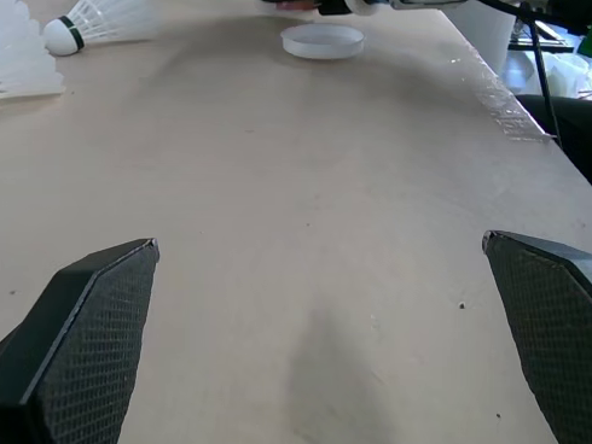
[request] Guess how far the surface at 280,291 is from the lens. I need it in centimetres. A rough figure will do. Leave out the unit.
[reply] 17
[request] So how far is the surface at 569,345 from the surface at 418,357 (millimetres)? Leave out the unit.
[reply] 79
